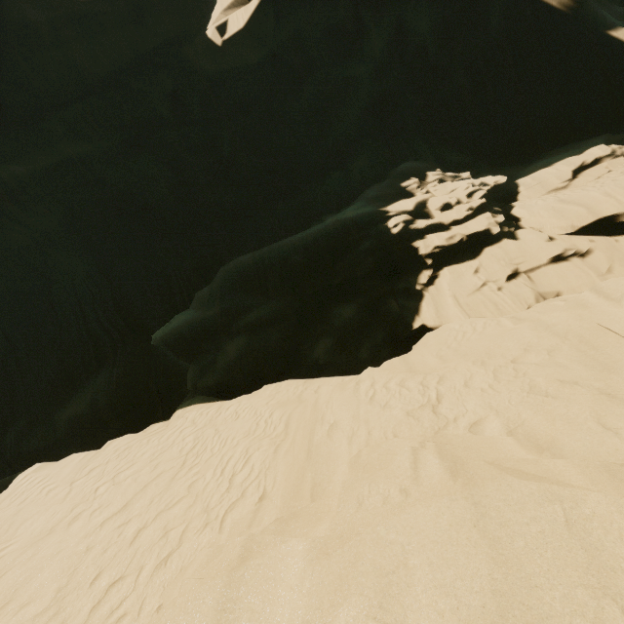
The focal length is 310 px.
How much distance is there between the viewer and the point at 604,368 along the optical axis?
4.29 metres

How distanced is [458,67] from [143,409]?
92.9 feet

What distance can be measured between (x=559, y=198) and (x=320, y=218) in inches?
443

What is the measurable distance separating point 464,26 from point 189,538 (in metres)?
24.9

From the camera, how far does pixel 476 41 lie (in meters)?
17.4

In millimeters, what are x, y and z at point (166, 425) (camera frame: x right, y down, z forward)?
(-5646, 4400, 12086)

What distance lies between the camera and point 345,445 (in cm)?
533

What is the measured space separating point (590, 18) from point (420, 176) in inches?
449

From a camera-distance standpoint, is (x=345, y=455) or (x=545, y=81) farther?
(x=545, y=81)

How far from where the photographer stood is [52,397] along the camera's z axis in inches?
835

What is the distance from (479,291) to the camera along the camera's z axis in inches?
480

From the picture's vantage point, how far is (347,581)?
6.75 ft

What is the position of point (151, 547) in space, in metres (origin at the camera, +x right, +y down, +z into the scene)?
(-2.96, 4.34, 5.75)

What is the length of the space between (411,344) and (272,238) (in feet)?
34.5

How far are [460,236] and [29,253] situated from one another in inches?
1021

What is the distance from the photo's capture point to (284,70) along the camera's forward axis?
1808 cm

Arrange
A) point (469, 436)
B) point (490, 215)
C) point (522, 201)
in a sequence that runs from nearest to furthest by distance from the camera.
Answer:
point (469, 436)
point (490, 215)
point (522, 201)

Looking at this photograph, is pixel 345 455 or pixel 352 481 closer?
pixel 352 481

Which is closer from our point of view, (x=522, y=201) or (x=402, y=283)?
(x=402, y=283)

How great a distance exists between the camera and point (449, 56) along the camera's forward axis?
17.9 m

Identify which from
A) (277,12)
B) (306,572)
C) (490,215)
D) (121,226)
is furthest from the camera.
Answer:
(121,226)

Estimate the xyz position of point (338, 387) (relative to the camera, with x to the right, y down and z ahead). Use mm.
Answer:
(630, 1776, 7332)

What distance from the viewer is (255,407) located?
970cm
